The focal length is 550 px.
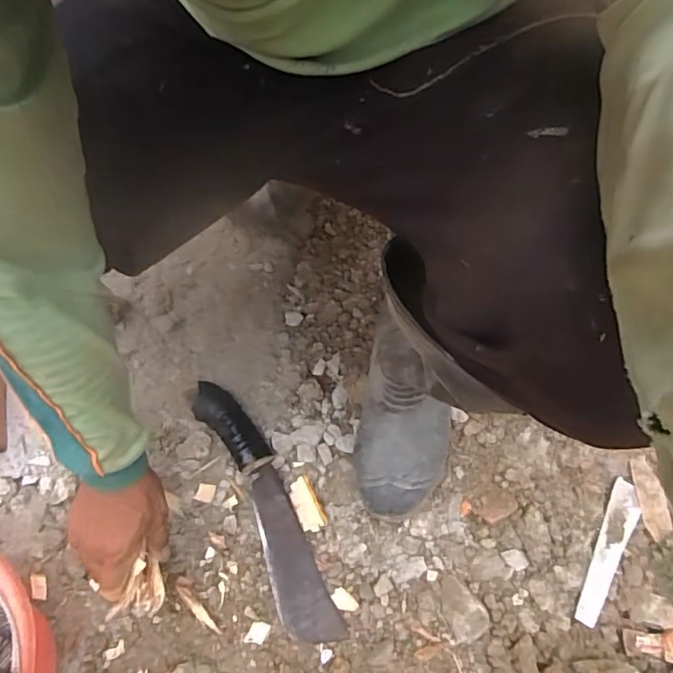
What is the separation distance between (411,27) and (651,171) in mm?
228

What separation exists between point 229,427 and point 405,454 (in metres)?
0.207

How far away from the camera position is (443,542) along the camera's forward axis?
23.92 inches

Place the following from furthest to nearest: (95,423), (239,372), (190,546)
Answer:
1. (239,372)
2. (190,546)
3. (95,423)

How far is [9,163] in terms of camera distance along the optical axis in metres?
0.297

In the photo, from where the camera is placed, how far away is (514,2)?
318 millimetres

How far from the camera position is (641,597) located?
572mm

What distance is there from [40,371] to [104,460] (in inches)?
4.96

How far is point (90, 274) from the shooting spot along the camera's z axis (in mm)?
412

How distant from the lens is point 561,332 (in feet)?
0.683

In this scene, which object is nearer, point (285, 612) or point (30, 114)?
point (30, 114)

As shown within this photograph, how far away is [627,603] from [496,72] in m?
0.552

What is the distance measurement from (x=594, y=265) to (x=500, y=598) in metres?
0.492

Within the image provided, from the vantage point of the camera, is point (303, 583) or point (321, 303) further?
point (321, 303)

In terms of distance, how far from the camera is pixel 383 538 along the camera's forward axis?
2.045 ft

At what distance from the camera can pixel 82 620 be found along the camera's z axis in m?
0.600

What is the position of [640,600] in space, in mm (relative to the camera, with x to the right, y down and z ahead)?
(320, 278, 571)

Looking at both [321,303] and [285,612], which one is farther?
[321,303]

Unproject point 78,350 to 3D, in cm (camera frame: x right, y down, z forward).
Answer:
(-19.6, 1.1, 41.8)

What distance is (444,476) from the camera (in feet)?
2.093

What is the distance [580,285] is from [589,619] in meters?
0.510

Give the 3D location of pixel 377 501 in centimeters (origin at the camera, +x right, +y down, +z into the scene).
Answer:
(4.5, 17.9, 59.1)

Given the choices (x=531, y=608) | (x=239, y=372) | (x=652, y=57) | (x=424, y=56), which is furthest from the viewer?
(x=239, y=372)
